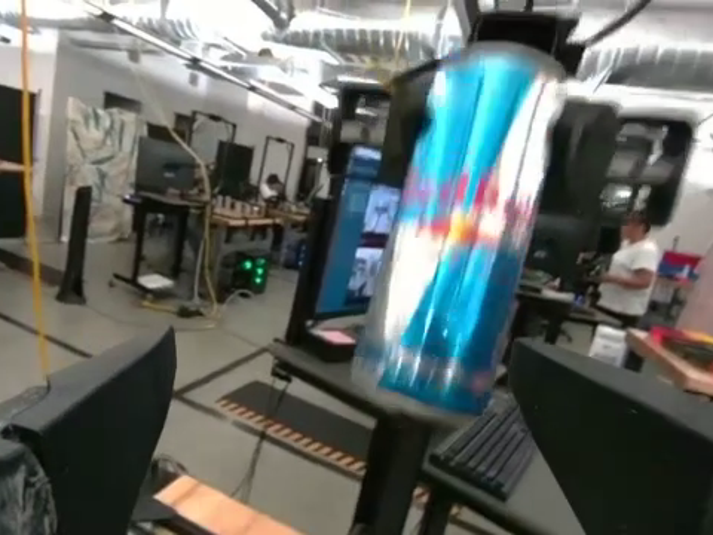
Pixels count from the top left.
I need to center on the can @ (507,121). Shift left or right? right
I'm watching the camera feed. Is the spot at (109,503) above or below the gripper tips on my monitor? below
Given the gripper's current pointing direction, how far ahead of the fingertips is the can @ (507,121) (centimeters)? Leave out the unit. 10.7
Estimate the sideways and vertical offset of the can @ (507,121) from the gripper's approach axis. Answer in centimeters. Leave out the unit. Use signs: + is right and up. [7.4, 4.7]
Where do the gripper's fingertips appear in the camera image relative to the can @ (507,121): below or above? below
